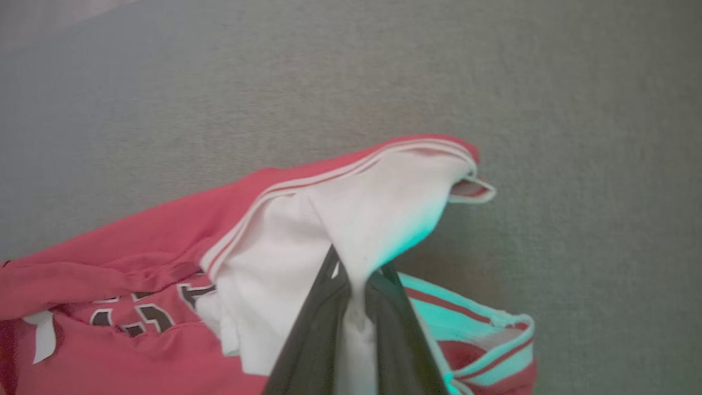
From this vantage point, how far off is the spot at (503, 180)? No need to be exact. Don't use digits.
seven inches
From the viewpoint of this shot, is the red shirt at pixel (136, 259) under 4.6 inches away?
no
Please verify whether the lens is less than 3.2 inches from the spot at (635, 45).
no
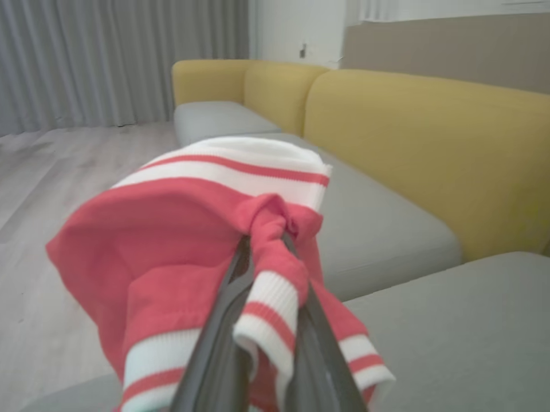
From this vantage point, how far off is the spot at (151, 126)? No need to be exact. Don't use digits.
one hundred twenty-two inches
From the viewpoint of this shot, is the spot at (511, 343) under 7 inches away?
no
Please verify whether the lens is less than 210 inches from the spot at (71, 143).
yes
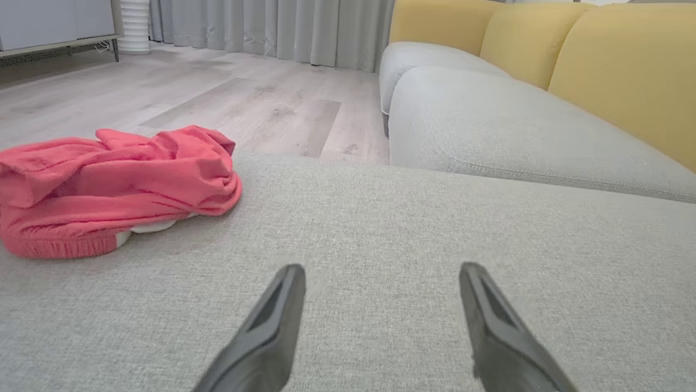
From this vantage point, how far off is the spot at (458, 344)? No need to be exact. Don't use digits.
eight inches
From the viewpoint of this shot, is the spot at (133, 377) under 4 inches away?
no
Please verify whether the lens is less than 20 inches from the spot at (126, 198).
yes
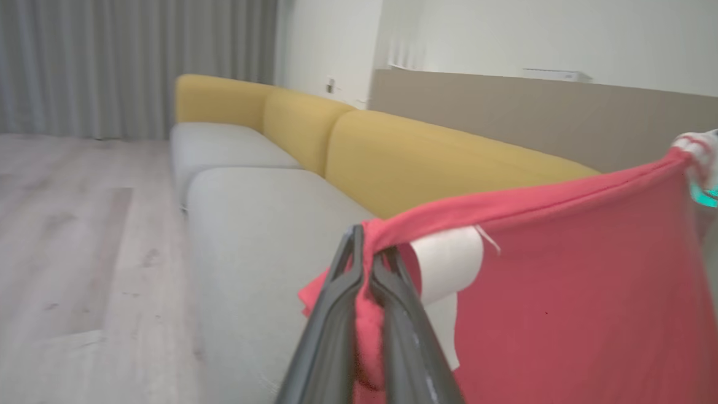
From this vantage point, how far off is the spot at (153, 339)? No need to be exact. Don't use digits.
thirty-three inches
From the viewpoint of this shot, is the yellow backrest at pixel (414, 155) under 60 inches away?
yes
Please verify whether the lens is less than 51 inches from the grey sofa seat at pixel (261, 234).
yes
